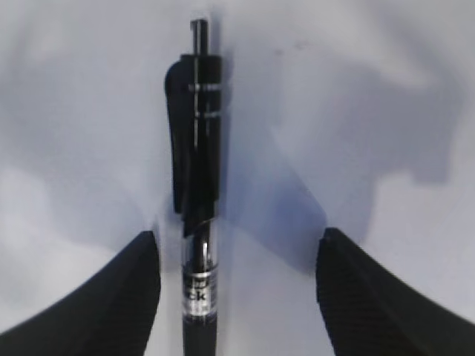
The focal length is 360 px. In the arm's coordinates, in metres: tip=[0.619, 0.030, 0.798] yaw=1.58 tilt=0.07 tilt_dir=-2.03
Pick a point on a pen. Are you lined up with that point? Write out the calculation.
Pen: pixel (199, 200)
Going straight down, the gripper lands at: (235, 238)
Offset right in the picture ≈ -0.011 m
Offset up in the picture ≈ 0.018 m
Picture right, in the arm's axes = (cos(yaw), sin(yaw)) = (cos(1.58), sin(1.58)) = (-0.009, 1.000)
Picture up, in the arm's axes = (-sin(yaw), cos(yaw)) = (-1.000, -0.009)
Move = offset right × picture right + offset up × picture up = -0.011 × (-0.009, 1.000) + 0.018 × (-1.000, -0.009) = (-0.018, -0.011) m
Goal = tip + move = (0.619, 0.030) + (-0.018, -0.011) = (0.601, 0.019) m
Length of the move = √((-0.018)² + (-0.011)²) = 0.021 m
Lined up (within 0.02 m)? 0.021 ≥ 0.02, so no
